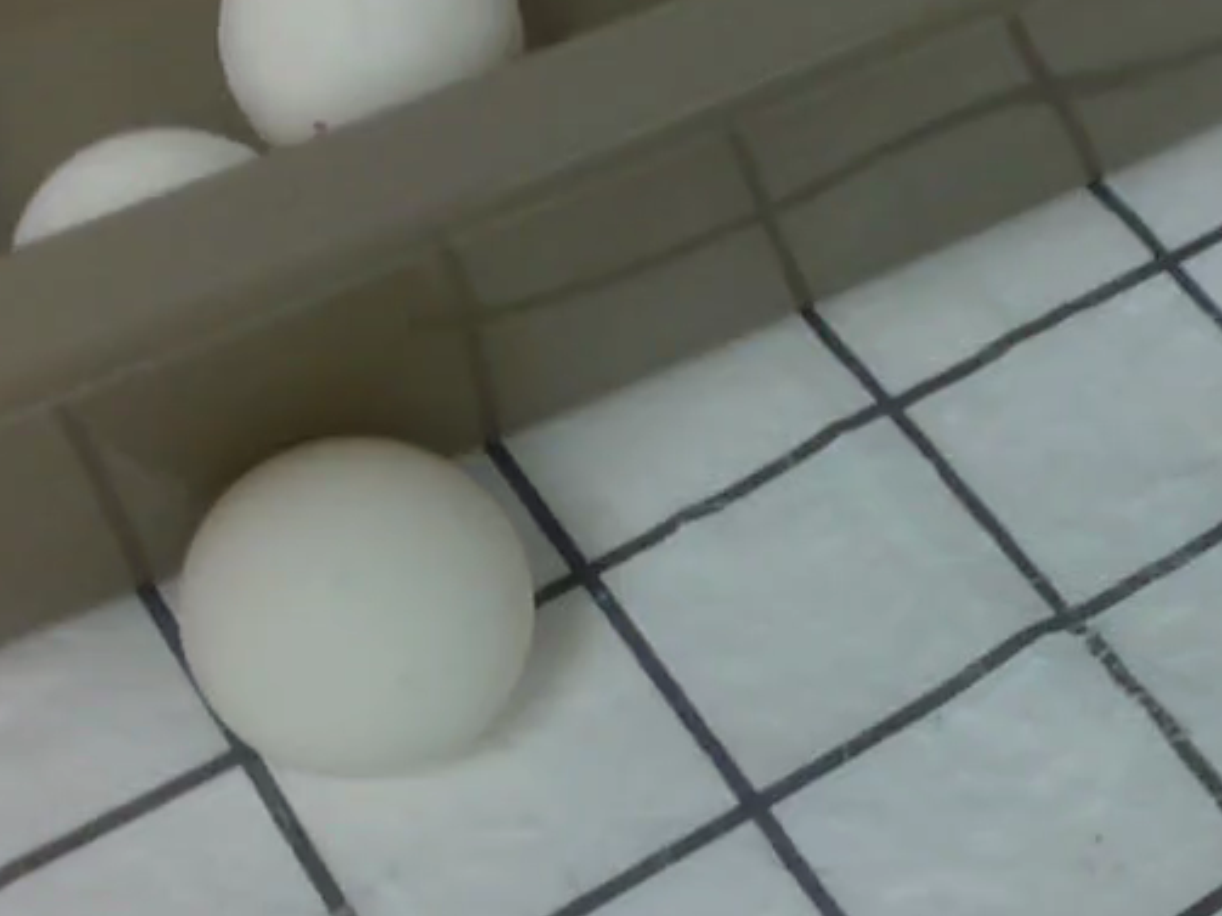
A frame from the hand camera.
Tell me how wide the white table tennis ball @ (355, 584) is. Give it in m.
The white table tennis ball @ (355, 584): about 0.040 metres.
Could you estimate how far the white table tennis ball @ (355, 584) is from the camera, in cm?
24.3 centimetres or so.
